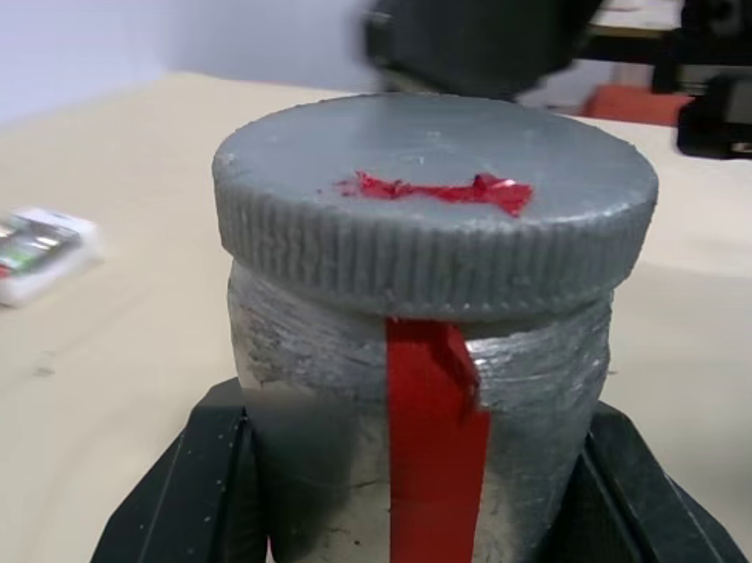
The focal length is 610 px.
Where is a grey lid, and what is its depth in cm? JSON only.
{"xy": [560, 265], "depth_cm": 5.4}
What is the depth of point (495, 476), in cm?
6.2
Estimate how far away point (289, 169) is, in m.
0.061
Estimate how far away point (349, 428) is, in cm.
6.0
